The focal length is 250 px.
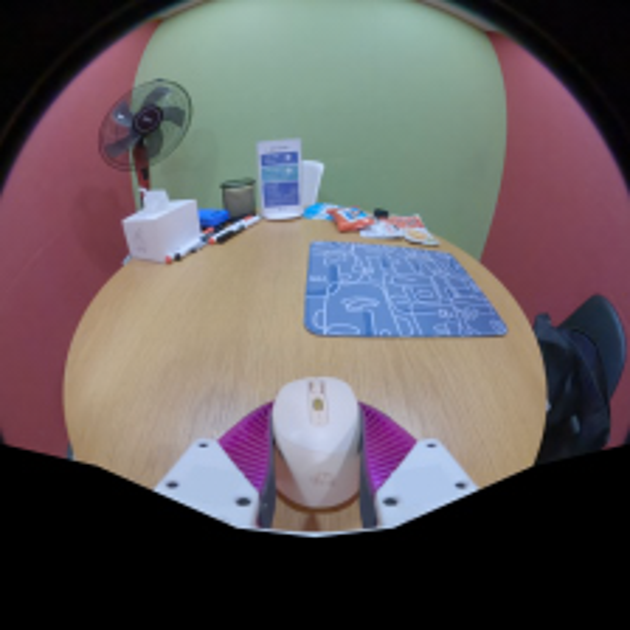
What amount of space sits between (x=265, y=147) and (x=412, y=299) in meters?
0.457

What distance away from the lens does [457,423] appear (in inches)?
7.35

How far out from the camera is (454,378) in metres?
0.228

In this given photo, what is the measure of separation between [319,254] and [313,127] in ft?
3.445

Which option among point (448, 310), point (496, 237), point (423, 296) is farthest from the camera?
point (496, 237)

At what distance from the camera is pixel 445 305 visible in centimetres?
32.3

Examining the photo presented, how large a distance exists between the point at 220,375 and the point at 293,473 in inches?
5.64

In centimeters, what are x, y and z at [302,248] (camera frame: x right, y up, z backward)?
(-2.4, 12.0, -44.1)

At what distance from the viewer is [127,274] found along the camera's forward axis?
378 millimetres

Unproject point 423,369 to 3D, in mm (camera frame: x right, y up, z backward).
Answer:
(114, -59, -238)

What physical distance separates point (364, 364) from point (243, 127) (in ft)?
4.425

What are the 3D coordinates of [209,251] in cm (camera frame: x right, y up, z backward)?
(-20.5, 12.1, -43.5)

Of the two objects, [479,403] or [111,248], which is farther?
[111,248]

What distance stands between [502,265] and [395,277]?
144.1 cm

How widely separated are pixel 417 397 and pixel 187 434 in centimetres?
21.4

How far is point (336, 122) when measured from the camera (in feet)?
3.240

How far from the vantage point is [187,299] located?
317 millimetres

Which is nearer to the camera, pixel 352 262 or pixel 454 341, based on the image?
pixel 454 341

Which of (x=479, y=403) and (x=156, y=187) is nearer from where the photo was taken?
(x=479, y=403)

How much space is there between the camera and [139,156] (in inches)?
25.86

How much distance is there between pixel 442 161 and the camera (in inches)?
42.72

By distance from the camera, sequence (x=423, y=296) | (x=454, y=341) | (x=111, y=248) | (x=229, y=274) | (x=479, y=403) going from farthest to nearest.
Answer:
(x=111, y=248) → (x=229, y=274) → (x=423, y=296) → (x=454, y=341) → (x=479, y=403)

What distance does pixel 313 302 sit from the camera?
31.5 cm
